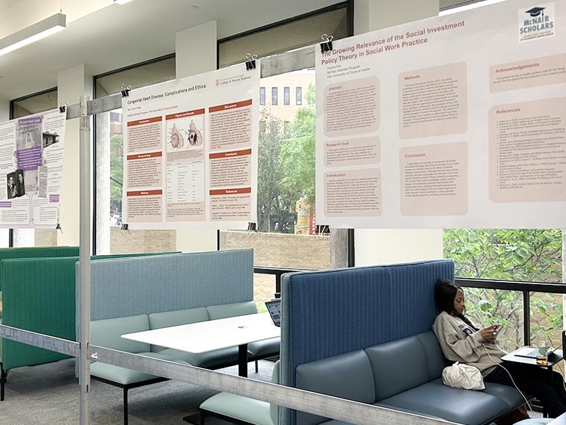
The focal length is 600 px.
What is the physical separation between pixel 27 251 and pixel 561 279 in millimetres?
5177

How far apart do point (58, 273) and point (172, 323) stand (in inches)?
42.6

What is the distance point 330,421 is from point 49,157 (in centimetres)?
188

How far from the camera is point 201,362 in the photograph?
4459 millimetres

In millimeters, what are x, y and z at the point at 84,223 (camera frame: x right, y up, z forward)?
(-769, -43, 2296)

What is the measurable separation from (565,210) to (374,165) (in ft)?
1.58

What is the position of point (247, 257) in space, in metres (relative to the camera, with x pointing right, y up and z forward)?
(-0.33, -0.43, 5.72)

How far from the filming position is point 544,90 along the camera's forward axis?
56.8 inches

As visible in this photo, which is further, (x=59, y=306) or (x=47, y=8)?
(x=47, y=8)

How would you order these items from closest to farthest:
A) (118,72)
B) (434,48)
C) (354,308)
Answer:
(434,48) → (354,308) → (118,72)

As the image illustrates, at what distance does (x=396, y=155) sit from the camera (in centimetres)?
164

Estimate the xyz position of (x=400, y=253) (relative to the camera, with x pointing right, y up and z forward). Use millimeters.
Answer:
(981, -343, 5156)

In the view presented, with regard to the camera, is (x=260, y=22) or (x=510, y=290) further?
(x=260, y=22)

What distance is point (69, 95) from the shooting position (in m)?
8.30

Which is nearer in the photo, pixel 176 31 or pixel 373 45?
pixel 373 45

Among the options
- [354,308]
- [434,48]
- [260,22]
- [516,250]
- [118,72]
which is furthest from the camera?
[118,72]

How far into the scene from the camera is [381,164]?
5.46ft

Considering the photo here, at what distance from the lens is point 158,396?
4.77 m

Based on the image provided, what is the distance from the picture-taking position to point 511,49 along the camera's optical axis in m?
1.49

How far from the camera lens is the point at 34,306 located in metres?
4.80

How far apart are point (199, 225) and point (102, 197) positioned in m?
6.67

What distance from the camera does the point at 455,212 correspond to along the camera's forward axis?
5.10 ft

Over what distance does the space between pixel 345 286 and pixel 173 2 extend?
12.4 ft
